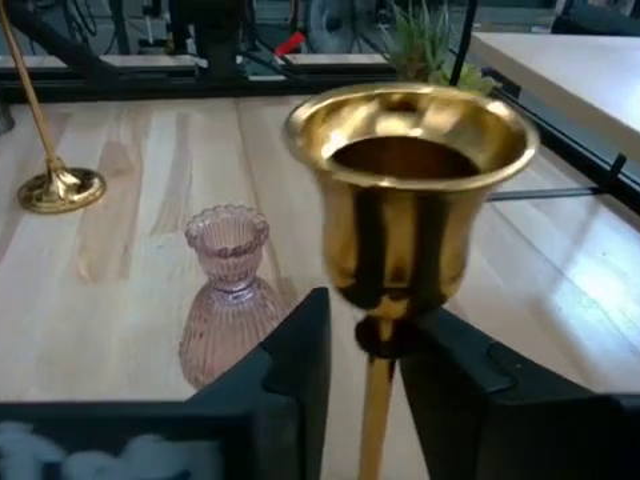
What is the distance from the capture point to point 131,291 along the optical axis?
0.291 metres

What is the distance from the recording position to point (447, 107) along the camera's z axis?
0.256 feet

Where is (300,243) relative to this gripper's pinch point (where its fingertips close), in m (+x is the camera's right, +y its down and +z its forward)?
(-0.028, -0.015, 0.232)

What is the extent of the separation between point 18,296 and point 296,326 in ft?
0.912

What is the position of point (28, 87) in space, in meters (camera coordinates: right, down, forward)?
(-0.216, -0.113, 0.323)

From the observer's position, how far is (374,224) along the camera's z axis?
0.064 m

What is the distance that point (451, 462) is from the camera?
73 millimetres

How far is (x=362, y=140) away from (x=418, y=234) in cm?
2.5

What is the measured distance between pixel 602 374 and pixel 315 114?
0.882 feet

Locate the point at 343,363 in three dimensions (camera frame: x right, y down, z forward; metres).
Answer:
(0.014, 0.072, 0.255)

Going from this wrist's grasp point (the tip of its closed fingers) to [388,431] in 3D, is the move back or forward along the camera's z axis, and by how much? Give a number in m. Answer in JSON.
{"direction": "forward", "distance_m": 0.114}

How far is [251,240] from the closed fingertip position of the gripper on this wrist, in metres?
0.103

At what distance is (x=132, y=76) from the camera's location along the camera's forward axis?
54.5 centimetres

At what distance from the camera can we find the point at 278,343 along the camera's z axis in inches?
2.95

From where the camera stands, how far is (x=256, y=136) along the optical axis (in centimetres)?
48.1

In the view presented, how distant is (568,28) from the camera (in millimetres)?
2978

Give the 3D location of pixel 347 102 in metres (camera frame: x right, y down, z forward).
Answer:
(0.005, -0.025, 0.079)

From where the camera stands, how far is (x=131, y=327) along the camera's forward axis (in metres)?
0.268

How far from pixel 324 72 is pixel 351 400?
502 millimetres

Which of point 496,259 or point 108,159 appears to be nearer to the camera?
point 496,259

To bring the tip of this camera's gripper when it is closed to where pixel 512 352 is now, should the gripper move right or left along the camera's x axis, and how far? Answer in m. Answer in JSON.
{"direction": "right", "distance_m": 0.019}

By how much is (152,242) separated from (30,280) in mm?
82

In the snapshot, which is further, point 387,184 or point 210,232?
point 210,232

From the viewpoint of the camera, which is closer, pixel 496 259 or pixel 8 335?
pixel 8 335

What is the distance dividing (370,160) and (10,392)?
0.248 m

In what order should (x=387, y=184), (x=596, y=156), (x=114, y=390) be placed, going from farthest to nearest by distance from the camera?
(x=596, y=156)
(x=114, y=390)
(x=387, y=184)

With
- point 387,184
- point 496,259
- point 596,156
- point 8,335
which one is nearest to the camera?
point 387,184
